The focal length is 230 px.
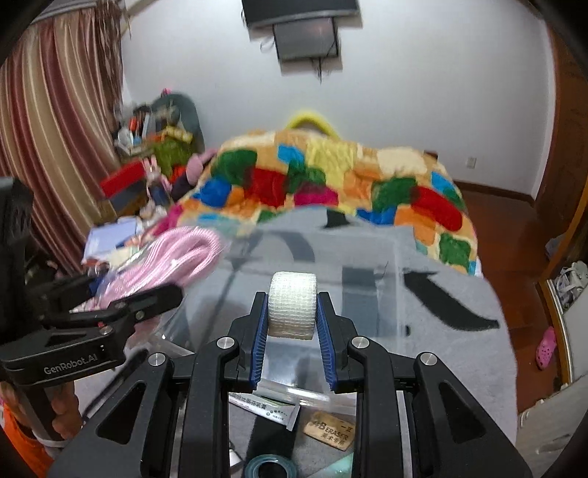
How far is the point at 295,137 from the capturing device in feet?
2.530

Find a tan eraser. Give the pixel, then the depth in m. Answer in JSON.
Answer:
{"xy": [330, 433], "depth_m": 0.130}

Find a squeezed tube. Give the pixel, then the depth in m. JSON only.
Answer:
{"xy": [265, 408], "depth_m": 0.154}

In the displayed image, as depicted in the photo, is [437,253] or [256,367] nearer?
[256,367]

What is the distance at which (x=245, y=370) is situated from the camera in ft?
0.216

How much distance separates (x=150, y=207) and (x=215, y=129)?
98.1 cm

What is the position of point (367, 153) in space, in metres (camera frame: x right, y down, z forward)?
(0.279, -0.320, 0.718)

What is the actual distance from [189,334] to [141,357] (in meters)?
0.071

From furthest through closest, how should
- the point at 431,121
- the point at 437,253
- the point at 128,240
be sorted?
the point at 431,121 → the point at 128,240 → the point at 437,253

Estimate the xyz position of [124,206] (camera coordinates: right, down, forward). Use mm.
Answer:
(-879, -203, 975)

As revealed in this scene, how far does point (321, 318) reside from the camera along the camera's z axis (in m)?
0.096

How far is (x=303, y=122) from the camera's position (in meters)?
1.457

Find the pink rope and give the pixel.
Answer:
[169,257]

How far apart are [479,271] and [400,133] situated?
1.316 m

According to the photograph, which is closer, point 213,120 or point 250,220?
point 250,220

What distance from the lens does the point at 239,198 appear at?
2.205 ft

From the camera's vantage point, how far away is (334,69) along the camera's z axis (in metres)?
1.152

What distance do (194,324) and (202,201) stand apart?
49.4cm

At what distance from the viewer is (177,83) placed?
4.444ft

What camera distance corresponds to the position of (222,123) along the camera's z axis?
157.9cm

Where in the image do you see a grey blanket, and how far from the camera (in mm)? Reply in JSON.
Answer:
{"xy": [452, 301], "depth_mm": 214}
